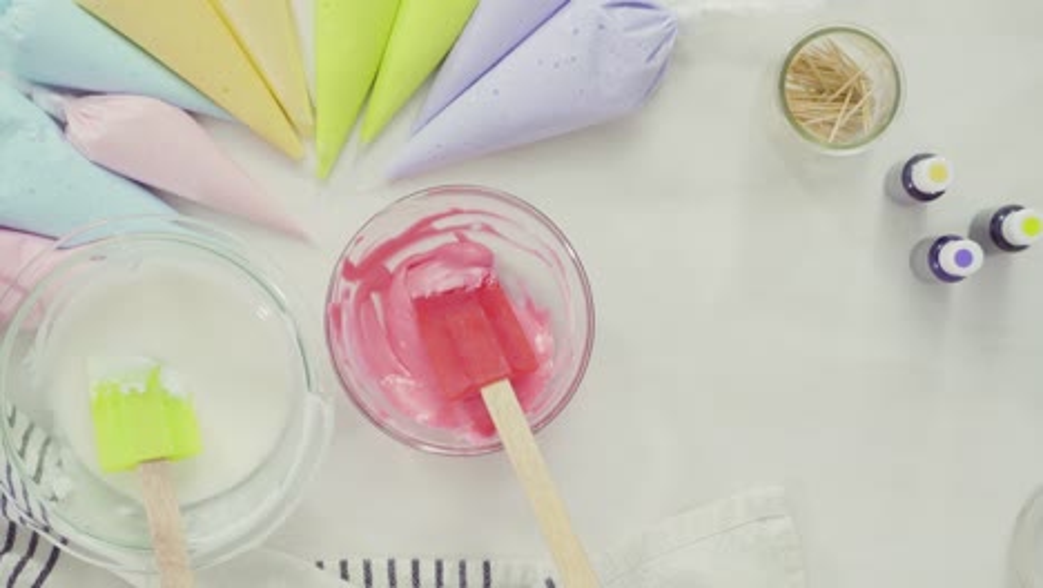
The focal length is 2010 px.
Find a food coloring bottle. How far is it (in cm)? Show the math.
Position in the image: (948, 259)
Endpoints: (912, 261), (983, 257)
Span in pixels = sqrt((983 - 912)^2 + (261 - 257)^2) = 71 px
Physical span ≈ 3.8 cm
Distance = focal length * physical span / span in pixels = 2010 * 3.8 / 71 = 107.6 cm
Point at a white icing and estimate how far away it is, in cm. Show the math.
Position in the image: (192, 350)
Endpoints: (56, 317), (288, 413)
Span in pixels = sqrt((288 - 56)^2 + (413 - 317)^2) = 251 px
Physical span ≈ 12.8 cm
Distance = focal length * physical span / span in pixels = 2010 * 12.8 / 251 = 102.5 cm
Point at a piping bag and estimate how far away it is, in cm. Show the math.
Position in the image: (161, 152)
Endpoints: (34, 87), (304, 234)
Span in pixels = sqrt((304 - 34)^2 + (234 - 87)^2) = 307 px
Physical span ≈ 15.7 cm
Distance = focal length * physical span / span in pixels = 2010 * 15.7 / 307 = 102.8 cm
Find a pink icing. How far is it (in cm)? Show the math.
Position in the image: (397, 332)
Endpoints: (364, 257), (527, 410)
Span in pixels = sqrt((527 - 364)^2 + (410 - 257)^2) = 224 px
Physical span ≈ 11.8 cm
Distance = focal length * physical span / span in pixels = 2010 * 11.8 / 224 = 105.9 cm
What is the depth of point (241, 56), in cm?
103.6
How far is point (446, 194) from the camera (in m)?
1.047
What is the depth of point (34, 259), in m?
1.009
